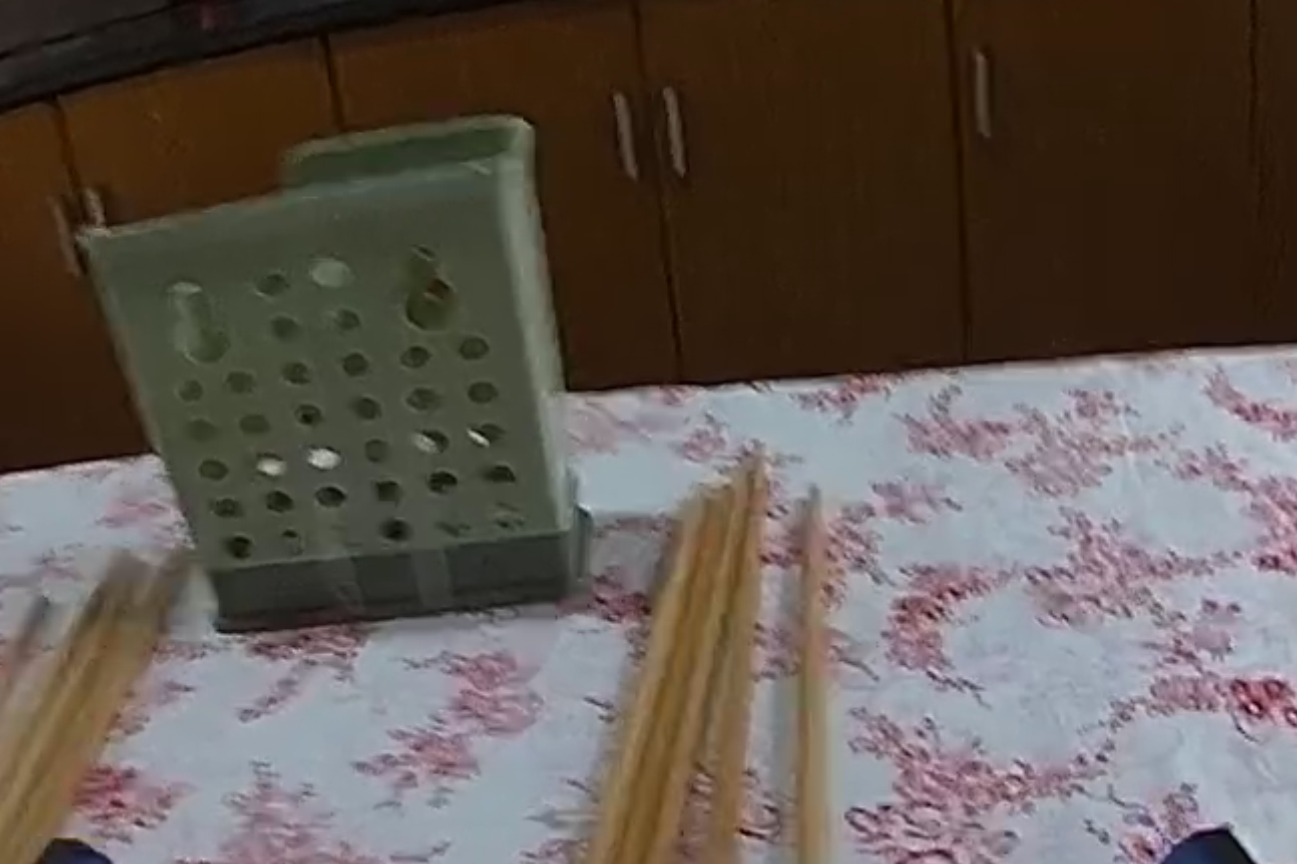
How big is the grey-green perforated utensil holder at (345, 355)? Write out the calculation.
Real size ≈ 15.6 cm
Edges: (301, 148), (364, 616)
Size in the image = √((364 - 301)² + (616 - 148)²) = 472 px
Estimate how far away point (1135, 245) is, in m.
1.52
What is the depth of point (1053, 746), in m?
0.30
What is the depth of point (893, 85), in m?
1.43
